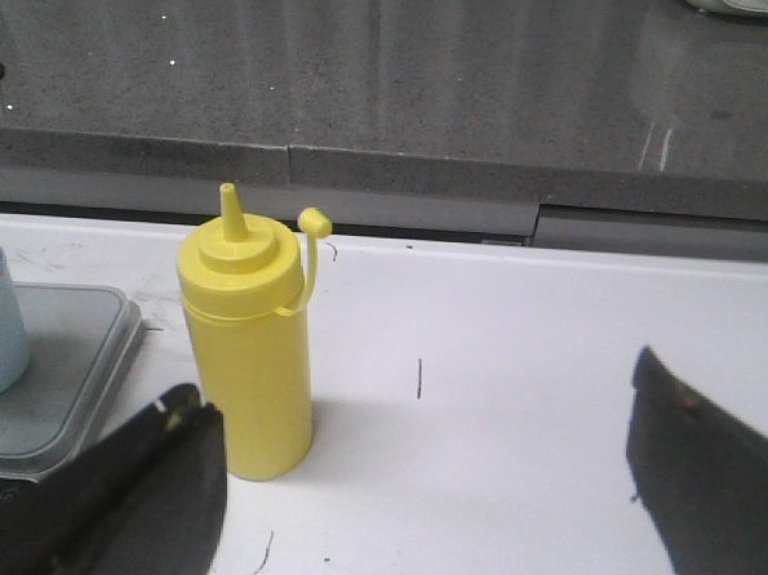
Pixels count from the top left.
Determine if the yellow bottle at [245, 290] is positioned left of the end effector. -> Yes
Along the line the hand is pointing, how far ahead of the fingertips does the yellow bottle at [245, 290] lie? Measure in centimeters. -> 17.5 cm
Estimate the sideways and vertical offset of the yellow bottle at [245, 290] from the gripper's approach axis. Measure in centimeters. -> Left: 8.1 cm, down: 5.1 cm
